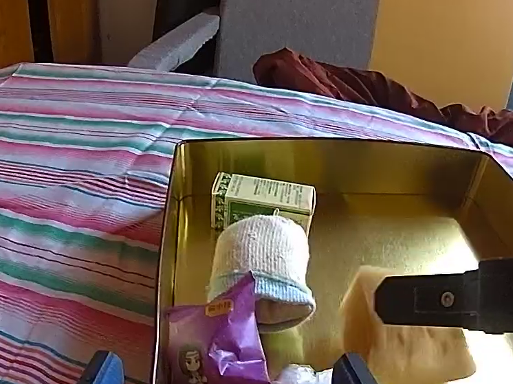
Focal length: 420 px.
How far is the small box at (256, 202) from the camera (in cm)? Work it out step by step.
Actual size ≈ 7.1 cm
Endpoints: (212, 202), (315, 203)
Size in pixels = √((315 - 212)² + (203 - 202)²) = 103 px
Depth = focal length × actual size / size in pixels = 420 × 7.1 / 103 = 29.0 cm
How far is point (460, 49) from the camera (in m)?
0.808
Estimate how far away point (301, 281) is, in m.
0.223
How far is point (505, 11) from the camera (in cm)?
72.9
